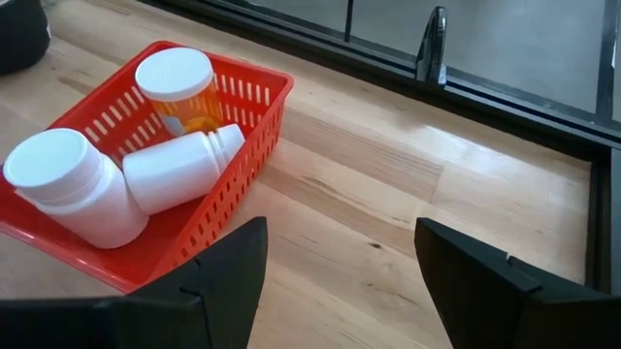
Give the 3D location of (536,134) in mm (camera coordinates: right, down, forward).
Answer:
(176, -32, 251)

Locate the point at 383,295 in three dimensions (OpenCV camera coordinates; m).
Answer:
(0.039, 0.072, 0.185)

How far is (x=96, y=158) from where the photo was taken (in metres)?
0.156

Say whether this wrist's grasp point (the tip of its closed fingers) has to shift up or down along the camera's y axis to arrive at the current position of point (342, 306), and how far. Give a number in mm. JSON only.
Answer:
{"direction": "down", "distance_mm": 58}

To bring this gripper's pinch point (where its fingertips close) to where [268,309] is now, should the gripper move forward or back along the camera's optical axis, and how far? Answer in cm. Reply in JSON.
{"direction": "forward", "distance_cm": 7.0}

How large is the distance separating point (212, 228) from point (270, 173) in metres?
0.069

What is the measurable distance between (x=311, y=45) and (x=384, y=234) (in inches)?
7.48

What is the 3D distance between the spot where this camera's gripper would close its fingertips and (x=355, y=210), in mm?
108

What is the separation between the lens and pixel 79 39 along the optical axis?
32.3cm

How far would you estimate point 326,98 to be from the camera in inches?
10.96

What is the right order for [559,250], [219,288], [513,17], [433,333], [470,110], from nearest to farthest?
[219,288]
[433,333]
[559,250]
[470,110]
[513,17]

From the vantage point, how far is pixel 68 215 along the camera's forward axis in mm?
154

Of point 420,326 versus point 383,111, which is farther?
point 383,111

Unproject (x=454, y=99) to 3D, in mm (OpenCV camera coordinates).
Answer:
(115, -62, 261)

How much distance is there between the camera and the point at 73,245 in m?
0.192

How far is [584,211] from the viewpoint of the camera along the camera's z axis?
0.716 feet

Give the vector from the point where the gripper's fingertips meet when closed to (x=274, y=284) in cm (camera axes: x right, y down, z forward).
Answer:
(-3.6, 4.7, 7.8)

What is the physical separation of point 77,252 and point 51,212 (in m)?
0.050

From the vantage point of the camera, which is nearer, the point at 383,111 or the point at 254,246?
the point at 254,246

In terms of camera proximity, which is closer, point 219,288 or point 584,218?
point 219,288

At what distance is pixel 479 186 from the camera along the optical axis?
229mm

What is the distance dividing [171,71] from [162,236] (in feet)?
0.338

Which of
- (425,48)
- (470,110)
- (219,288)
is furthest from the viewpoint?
(425,48)

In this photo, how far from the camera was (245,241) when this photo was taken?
0.084 meters

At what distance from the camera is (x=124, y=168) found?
0.588ft

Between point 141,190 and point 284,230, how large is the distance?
0.089 meters

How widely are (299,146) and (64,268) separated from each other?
17.1 cm
